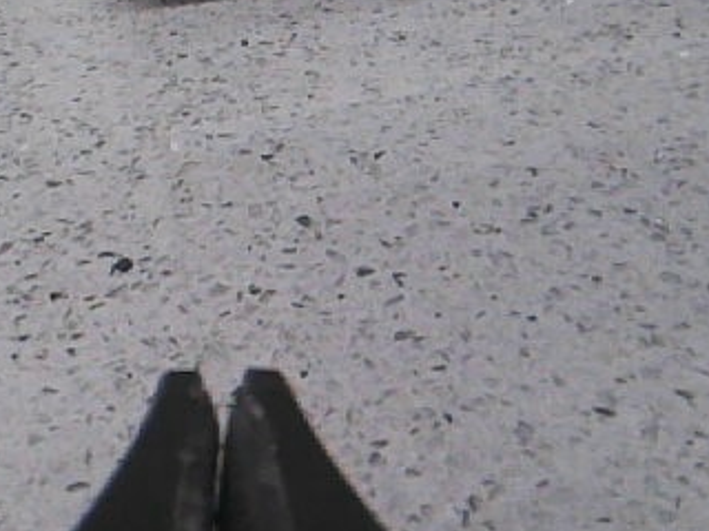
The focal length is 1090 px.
Question: Estimate depth: point [444, 335]. Use meters.
Answer: 0.185 m.

Question: what is distance of point [298, 381] to the camera
Use meters.
Answer: 0.179 m.

Question: Please tell me the depth of point [388, 80] as seen from the camera. Use meters.
Answer: 0.242 m.

Question: Nearer to camera: point [140, 465], or point [96, 436]?
Answer: Point [140, 465].

Question: How far is point [388, 80] located from point [444, 335]? Use meters.
Answer: 0.077 m.

Question: dist point [298, 381] to point [140, 465]? Use meters.
Answer: 0.088 m.

Question: Need depth of point [176, 332] from the camera. Use meters.
Answer: 0.187 m.

